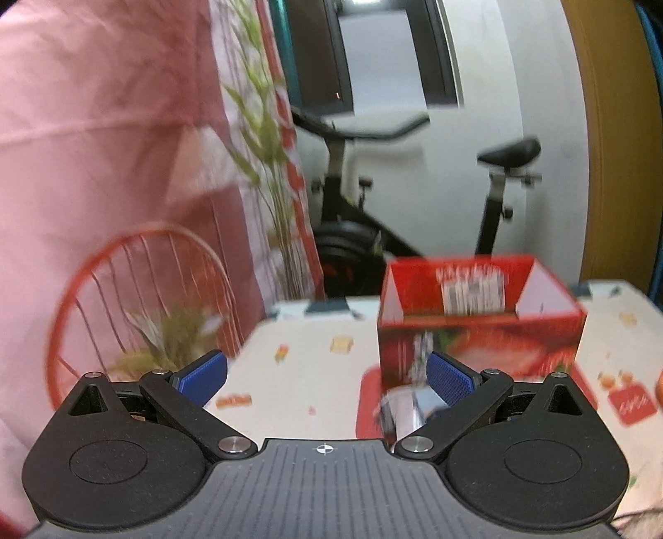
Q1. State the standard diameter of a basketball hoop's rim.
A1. A standard basketball rim is 18 inches, or about 46 cm, across on the inside.

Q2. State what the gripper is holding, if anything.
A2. Nothing; its jaws are open.

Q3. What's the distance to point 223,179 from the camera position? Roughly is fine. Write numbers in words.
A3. Twenty-two inches

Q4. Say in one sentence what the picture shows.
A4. The picture shows an open gripper in front of a patterned table with a red box on it, with an exercise bike and a pink curtain in the background.

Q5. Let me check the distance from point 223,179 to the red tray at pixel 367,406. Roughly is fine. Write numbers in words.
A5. Nineteen inches

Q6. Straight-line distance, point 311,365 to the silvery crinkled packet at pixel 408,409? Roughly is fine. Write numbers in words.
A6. Nine inches

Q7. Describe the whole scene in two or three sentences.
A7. A black and grey gripper with blue pads reaches toward a pale, patterned table that holds an open red box and a small silvery item. A pink curtain printed with a round chair and plants hangs on the left. A black exercise bike stands against a white wall behind the table.

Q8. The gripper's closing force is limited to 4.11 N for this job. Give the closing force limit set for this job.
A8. The closing force limit is 4.11 N.

